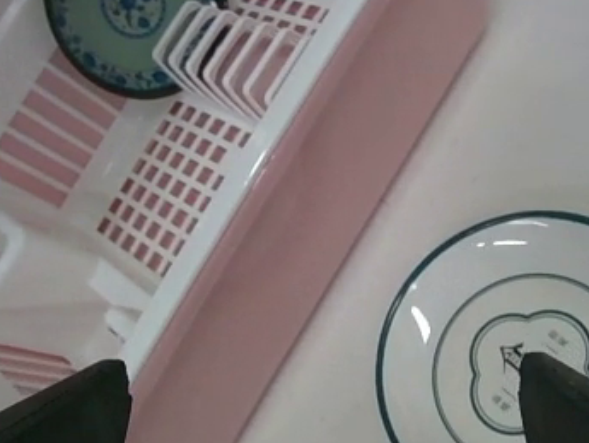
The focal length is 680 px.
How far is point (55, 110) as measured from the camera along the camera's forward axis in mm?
571

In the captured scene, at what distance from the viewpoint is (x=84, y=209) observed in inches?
23.79

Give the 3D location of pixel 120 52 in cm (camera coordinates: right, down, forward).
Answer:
(-13.9, -13.5, 56.9)

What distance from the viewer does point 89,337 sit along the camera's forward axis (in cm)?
54.4

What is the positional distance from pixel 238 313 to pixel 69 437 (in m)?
0.267

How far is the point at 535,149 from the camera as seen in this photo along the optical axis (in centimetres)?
42.3

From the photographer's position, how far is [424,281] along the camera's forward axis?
0.425 meters

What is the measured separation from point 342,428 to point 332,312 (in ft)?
0.259

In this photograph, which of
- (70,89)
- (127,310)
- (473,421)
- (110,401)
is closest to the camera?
(110,401)

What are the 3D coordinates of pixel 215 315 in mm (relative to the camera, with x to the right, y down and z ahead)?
(-42, 51, 367)

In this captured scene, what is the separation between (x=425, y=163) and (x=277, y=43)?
137 millimetres

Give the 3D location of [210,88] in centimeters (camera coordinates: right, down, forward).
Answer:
(-6.5, -10.4, 54.8)

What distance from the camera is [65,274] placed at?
0.518 metres

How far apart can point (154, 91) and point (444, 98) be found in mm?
246

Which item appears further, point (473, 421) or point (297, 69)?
point (473, 421)

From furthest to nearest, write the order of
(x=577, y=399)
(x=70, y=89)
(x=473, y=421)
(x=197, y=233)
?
(x=70, y=89), (x=473, y=421), (x=197, y=233), (x=577, y=399)

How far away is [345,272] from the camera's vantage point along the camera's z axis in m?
0.461

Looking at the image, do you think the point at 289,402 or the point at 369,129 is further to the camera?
the point at 289,402

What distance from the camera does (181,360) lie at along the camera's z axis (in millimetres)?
361

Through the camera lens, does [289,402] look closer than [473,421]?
No

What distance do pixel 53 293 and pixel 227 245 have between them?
0.236 meters

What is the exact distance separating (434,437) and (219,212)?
0.181 m

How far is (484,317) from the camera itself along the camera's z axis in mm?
395
